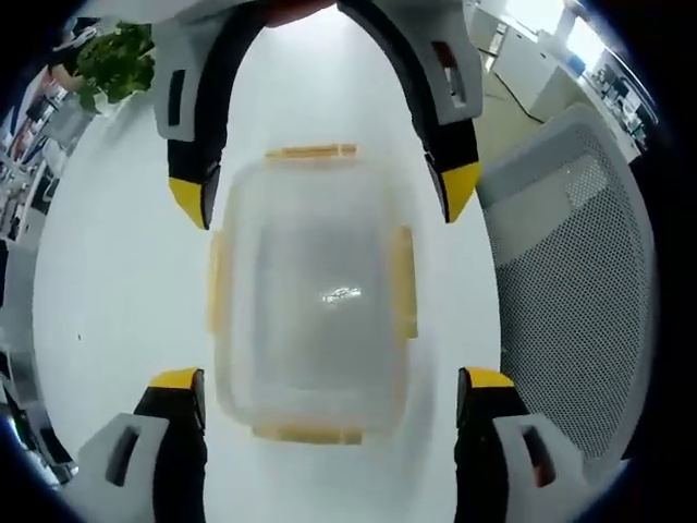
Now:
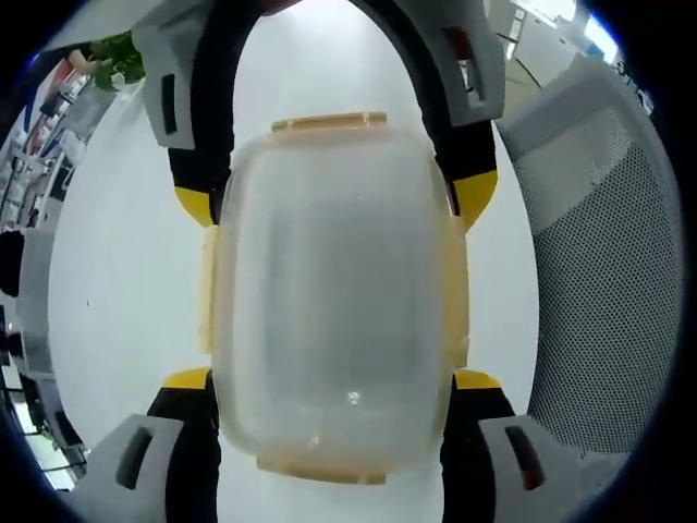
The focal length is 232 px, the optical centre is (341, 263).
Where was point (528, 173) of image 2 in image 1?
[499, 222]
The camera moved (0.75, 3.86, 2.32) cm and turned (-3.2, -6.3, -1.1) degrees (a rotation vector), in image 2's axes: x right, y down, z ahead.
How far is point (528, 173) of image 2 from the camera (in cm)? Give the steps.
Match in image 1: (499, 222)
Lens distortion: too large to triangulate
Depth ≈ 16.5 cm
